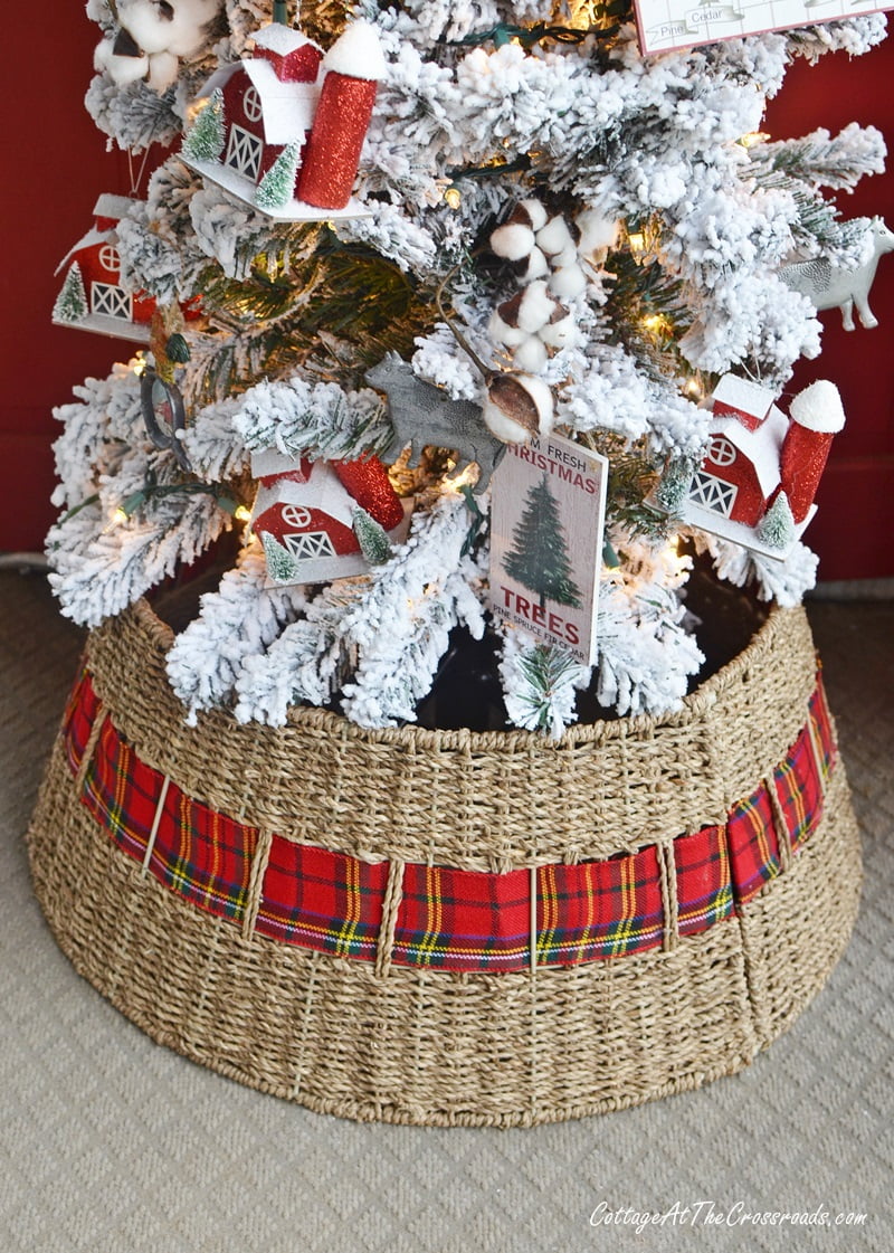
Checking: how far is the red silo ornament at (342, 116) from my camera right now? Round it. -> 132 centimeters
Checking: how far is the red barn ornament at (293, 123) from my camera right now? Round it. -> 133 centimeters
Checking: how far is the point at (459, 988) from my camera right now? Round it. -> 162 centimeters
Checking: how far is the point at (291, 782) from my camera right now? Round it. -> 160 centimeters
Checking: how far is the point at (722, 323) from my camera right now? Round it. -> 144 centimeters
